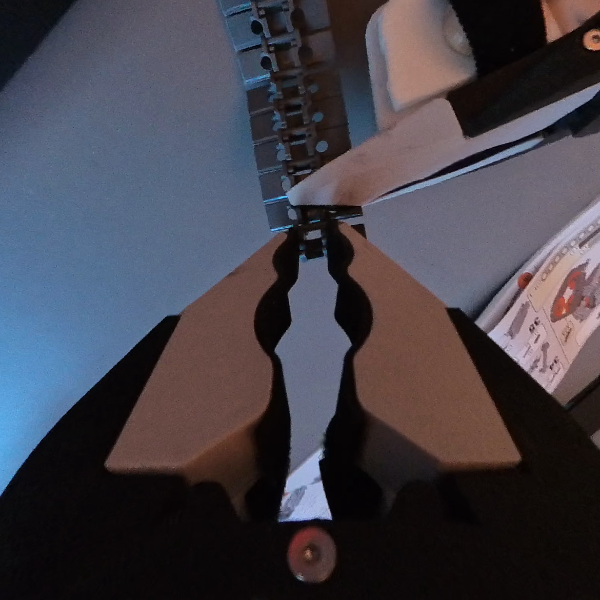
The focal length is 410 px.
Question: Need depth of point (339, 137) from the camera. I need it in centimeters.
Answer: 15.0 cm.

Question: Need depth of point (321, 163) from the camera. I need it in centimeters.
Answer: 15.1 cm.

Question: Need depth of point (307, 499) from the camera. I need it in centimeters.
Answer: 34.7 cm.

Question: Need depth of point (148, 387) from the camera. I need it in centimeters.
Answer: 8.0 cm.

